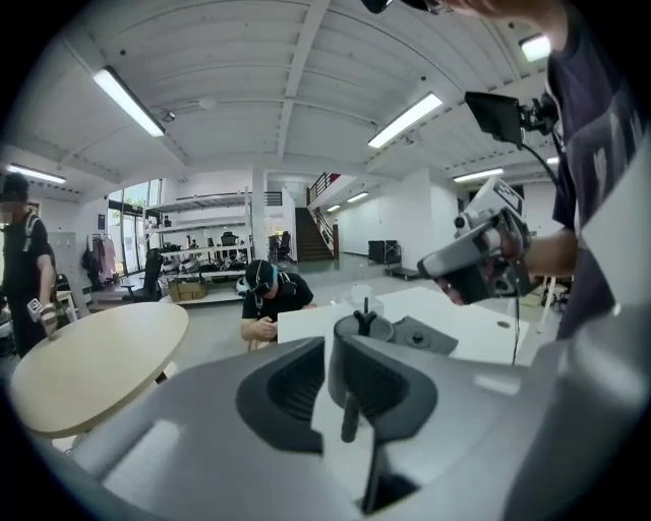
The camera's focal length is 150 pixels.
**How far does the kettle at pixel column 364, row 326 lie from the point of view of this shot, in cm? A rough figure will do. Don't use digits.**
Twenty-three centimetres

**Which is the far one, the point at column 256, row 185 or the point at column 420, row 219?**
The point at column 420, row 219

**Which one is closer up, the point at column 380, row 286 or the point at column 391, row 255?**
The point at column 380, row 286

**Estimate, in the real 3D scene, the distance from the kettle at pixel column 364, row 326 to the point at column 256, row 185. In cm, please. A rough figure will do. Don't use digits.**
Three hundred twenty-two centimetres

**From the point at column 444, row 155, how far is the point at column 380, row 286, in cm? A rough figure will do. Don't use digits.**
Three hundred twenty-one centimetres

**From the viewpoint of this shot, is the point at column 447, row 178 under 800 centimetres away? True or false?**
True

